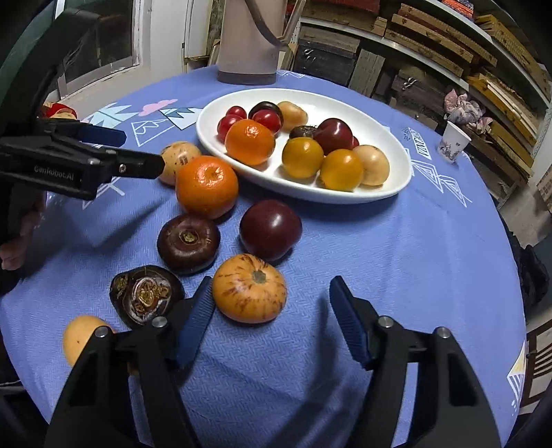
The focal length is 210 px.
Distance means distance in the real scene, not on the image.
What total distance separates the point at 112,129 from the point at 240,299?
0.21 m

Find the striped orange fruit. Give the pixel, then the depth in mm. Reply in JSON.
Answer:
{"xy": [249, 288], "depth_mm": 98}

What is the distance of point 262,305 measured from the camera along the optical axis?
0.322 feet

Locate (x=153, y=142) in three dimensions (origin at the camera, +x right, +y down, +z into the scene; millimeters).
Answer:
(-152, -107, 224)

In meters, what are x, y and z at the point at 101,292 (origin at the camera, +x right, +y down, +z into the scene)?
(-0.120, 0.046, 0.108)

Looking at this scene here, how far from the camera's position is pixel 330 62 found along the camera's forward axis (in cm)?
102.1

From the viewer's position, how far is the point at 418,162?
0.972 ft

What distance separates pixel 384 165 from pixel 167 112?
329 mm

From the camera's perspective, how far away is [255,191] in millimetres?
186

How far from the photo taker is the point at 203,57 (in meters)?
1.17

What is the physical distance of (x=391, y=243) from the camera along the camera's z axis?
0.558 ft

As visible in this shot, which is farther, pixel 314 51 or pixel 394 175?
pixel 314 51

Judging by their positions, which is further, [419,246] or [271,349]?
[419,246]

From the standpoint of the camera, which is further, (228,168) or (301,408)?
(228,168)

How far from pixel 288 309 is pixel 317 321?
2.0 centimetres

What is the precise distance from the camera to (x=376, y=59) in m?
0.88

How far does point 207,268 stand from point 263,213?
0.05 m

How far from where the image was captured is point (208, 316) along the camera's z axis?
9.8 centimetres
